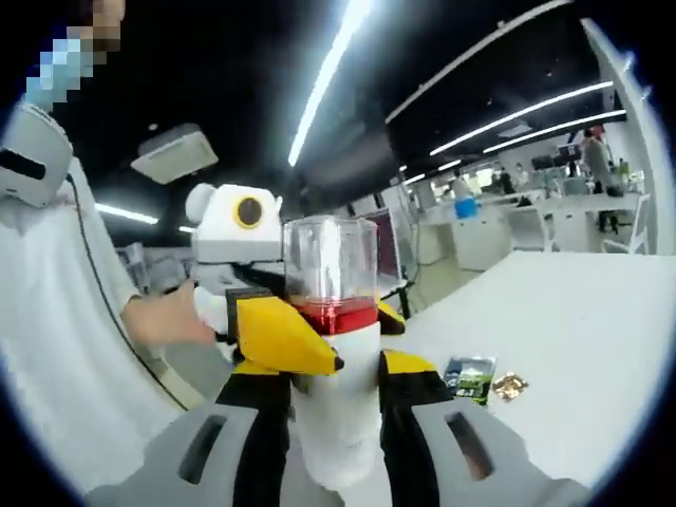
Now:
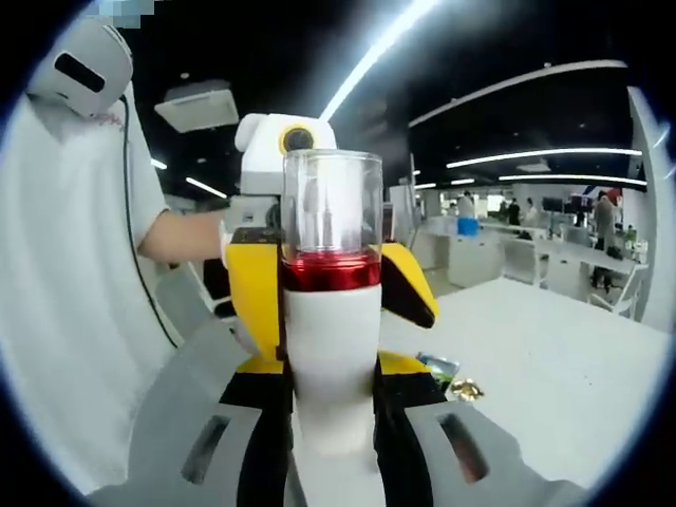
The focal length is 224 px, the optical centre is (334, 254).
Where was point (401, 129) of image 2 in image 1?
[379, 128]
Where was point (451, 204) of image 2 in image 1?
[444, 190]
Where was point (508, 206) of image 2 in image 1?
[499, 177]
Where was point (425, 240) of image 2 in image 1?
[428, 232]
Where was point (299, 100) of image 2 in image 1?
[270, 124]
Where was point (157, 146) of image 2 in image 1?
[144, 202]
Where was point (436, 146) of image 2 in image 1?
[416, 136]
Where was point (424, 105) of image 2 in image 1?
[393, 99]
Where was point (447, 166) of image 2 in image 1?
[431, 154]
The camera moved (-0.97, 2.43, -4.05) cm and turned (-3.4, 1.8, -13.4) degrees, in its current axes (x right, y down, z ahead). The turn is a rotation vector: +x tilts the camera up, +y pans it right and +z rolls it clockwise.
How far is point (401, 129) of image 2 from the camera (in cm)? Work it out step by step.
Same point in image 1: (379, 128)
Lens distortion: too large to triangulate
Estimated depth: about 55.0 cm
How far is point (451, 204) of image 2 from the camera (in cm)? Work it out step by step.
Same point in image 1: (444, 190)
Lens distortion: too large to triangulate
Estimated depth: about 493.4 cm
